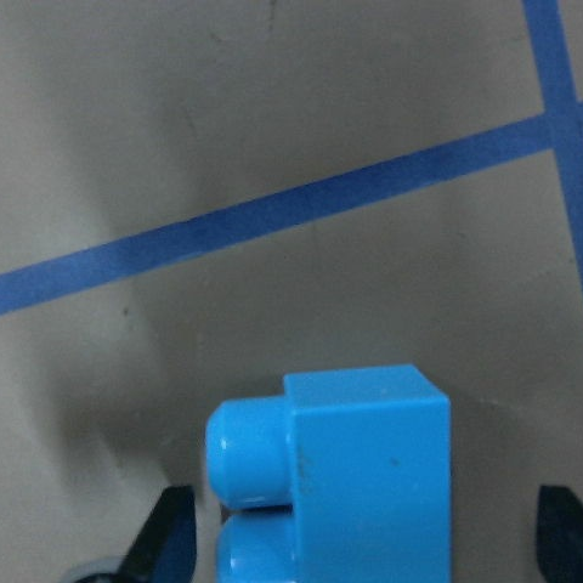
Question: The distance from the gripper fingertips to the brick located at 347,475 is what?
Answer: Looks like 32 mm.

